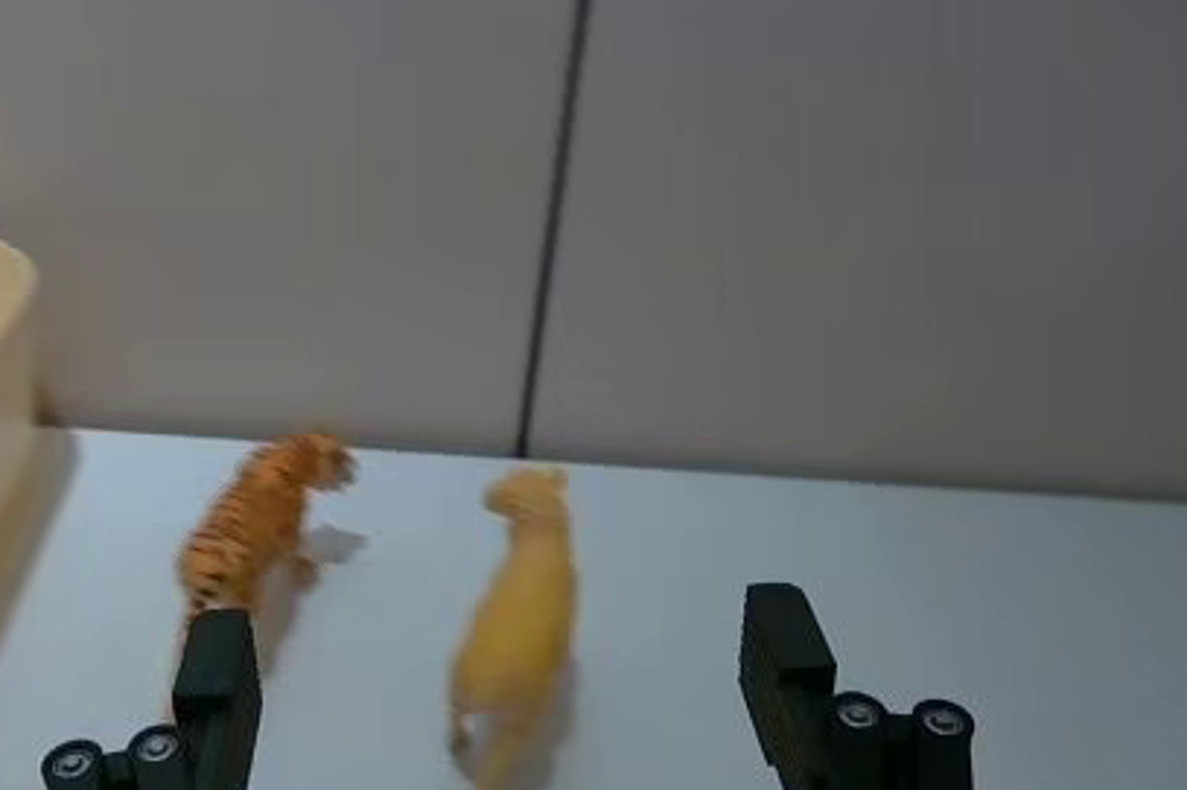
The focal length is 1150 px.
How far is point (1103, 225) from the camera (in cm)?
45.5
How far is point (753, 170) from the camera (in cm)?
43.8
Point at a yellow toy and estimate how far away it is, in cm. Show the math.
Position in the image: (514, 631)
Endpoints: (464, 631), (573, 652)
Size in pixels = sqrt((573 - 464)^2 + (652 - 631)^2) = 111 px
True size ≈ 3.0 cm
Depth = focal length * true size / size in pixels = 1150 * 3.0 / 111 = 31.1 cm
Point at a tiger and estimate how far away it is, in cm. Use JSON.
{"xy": [261, 517], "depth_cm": 34.9}
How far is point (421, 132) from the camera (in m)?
0.428
